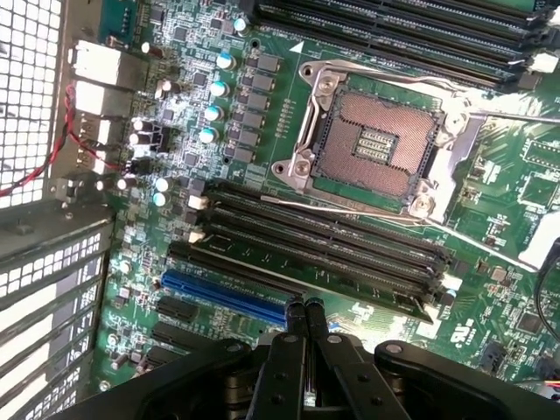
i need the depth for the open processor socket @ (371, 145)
18.9 centimeters.
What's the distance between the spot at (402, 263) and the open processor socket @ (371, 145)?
7.0 centimeters.
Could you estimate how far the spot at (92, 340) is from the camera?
24.5 centimeters.
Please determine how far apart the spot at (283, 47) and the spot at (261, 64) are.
1.6 centimeters.
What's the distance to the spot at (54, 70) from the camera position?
16.7 centimeters.
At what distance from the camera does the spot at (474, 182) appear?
18.7 centimeters.
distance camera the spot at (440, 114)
17.8 centimeters.
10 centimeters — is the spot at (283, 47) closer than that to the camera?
No.
